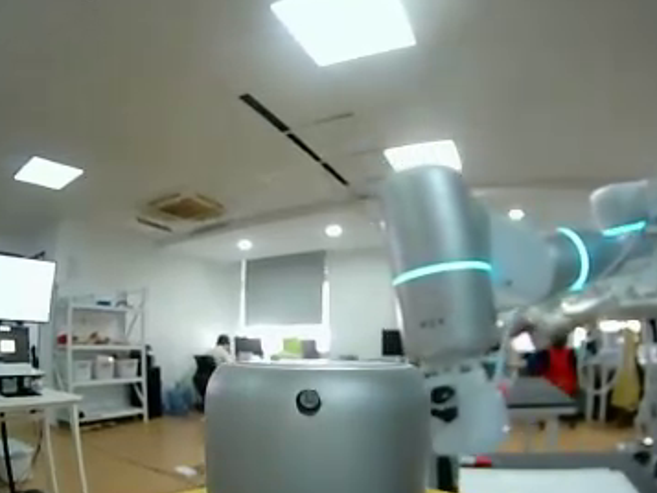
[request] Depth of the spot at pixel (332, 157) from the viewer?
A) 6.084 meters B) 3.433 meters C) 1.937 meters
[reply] B
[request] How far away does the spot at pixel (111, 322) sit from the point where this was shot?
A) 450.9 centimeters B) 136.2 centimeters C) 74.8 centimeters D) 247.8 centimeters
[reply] A
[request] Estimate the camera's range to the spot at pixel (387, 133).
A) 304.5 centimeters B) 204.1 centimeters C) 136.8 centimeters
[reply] A
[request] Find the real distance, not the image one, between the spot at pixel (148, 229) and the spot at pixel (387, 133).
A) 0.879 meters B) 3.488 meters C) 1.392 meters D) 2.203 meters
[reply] B
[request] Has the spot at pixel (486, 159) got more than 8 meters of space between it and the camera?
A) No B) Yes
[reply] A
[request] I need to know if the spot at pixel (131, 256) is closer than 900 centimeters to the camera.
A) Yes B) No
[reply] A
